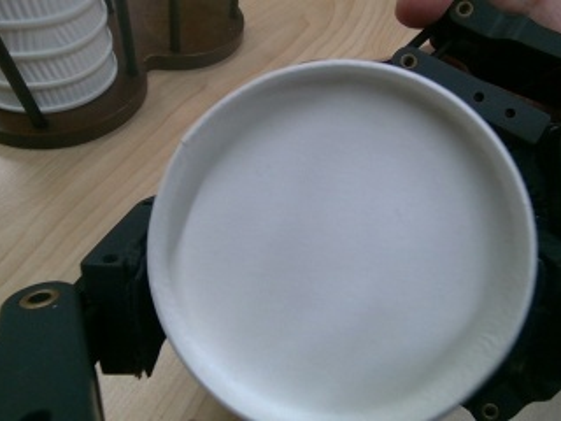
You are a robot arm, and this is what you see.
**how far away is the spot at [262, 53] from the camera in this shot
Tell me briefly.**
It's roughly 29.2 centimeters from the lens.

**Report the depth value at the spot at [111, 399]. Tell me briefly.**
The depth is 14.4 centimeters.

**Depth to the spot at [537, 363], please. Tell me briefly.**
About 7.5 centimeters from the camera.

**Between the spot at [307, 227] and the spot at [435, 318], how far is it? Tell me briefly.**
Best guess: 2.9 centimeters.

**Out of the spot at [488, 211] and the spot at [41, 249], which one is the farther away? Tell me briefly.**
The spot at [41, 249] is further away.

**Estimate the distance from the camera to the spot at [435, 318]. Tell me briefly.**
7.0 centimeters or so.

**What's the range from the camera to the spot at [307, 227]? Tell me briefly.**
Close to 7.2 centimeters.

